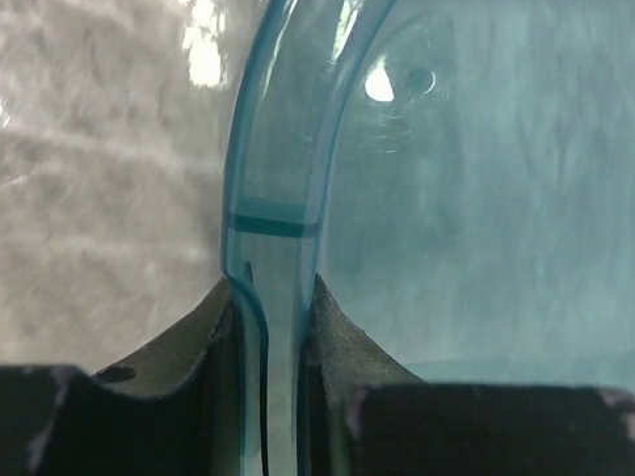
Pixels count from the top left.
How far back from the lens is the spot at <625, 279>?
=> 284 millimetres.
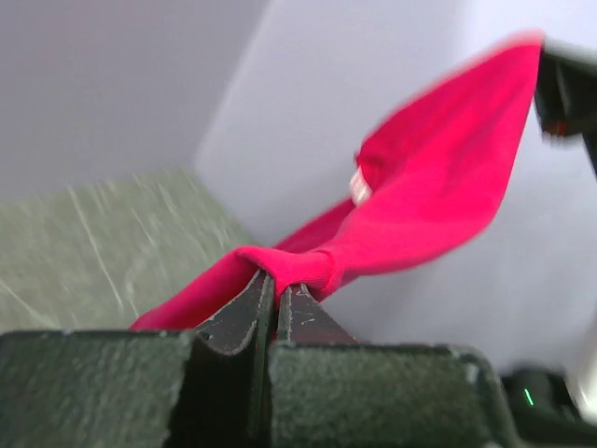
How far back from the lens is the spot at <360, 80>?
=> 782 millimetres.
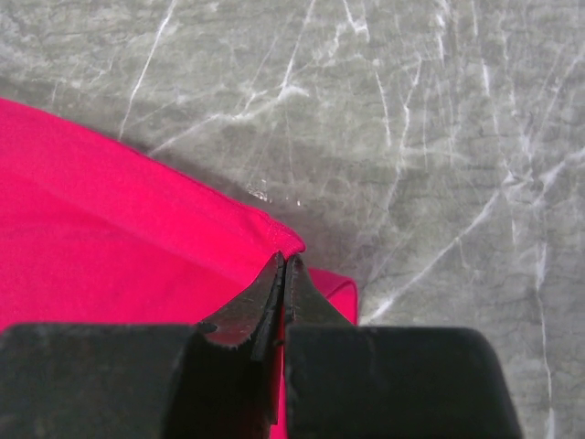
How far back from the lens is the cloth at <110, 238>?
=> 283 millimetres.
